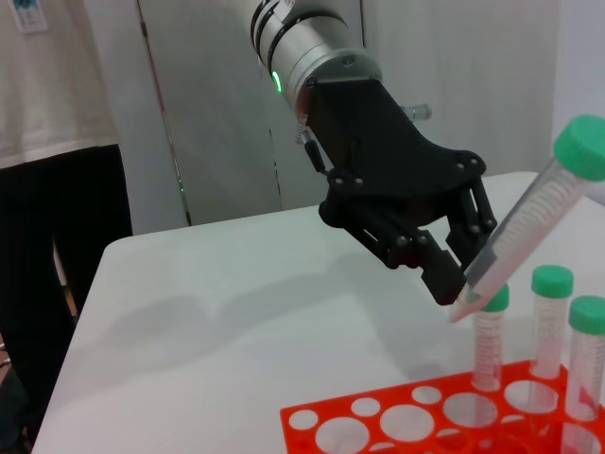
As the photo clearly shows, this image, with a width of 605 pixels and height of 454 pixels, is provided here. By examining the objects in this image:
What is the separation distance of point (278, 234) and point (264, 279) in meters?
0.112

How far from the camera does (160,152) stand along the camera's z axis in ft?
5.288

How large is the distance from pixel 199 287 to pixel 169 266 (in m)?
0.069

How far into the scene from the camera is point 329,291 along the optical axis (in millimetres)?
569

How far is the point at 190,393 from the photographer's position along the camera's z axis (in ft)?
1.464

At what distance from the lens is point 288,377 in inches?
17.87

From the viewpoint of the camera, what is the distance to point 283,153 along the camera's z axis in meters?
1.636

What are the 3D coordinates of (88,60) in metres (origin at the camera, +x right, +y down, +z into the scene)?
(-0.435, -0.333, 1.142)

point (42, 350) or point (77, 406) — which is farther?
point (42, 350)

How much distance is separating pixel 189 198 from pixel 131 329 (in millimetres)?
1160

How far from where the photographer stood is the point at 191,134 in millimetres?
1567

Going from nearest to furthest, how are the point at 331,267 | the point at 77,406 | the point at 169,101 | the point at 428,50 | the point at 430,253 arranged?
1. the point at 430,253
2. the point at 77,406
3. the point at 331,267
4. the point at 428,50
5. the point at 169,101

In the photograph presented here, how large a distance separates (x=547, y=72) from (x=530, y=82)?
0.043 metres

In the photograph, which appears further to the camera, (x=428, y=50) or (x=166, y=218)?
(x=166, y=218)

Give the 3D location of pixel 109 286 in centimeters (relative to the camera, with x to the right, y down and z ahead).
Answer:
(-21.4, 6.2, 61.8)

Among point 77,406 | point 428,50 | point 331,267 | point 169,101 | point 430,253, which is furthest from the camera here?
point 169,101

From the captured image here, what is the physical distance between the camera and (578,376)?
0.291 m

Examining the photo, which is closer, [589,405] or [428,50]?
[589,405]

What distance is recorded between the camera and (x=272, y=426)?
1.335ft

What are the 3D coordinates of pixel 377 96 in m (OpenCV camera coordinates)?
(0.041, -0.077, 0.338)

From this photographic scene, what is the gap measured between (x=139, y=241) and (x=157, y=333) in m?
0.218

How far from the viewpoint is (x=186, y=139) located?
1.572 metres

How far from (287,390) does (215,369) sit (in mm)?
69
